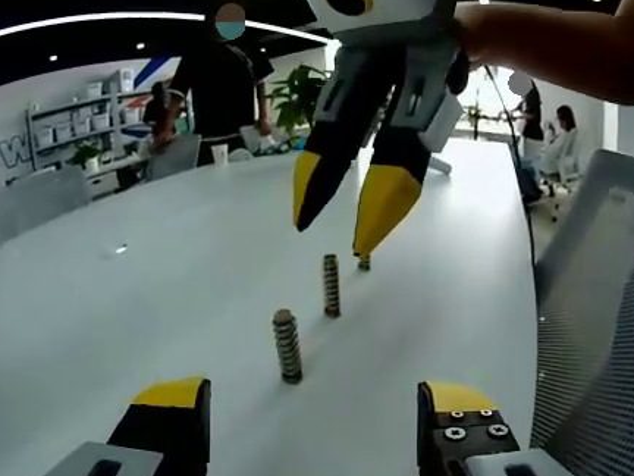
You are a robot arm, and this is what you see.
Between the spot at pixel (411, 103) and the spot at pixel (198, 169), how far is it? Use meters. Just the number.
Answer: 1.236
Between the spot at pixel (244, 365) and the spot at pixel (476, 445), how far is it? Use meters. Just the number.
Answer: 0.194
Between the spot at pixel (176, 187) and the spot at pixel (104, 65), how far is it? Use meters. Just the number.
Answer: 4.655
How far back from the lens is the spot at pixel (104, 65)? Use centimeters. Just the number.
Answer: 350.9
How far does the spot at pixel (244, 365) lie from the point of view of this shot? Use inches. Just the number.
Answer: 8.8
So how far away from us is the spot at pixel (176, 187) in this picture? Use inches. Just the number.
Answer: 37.2
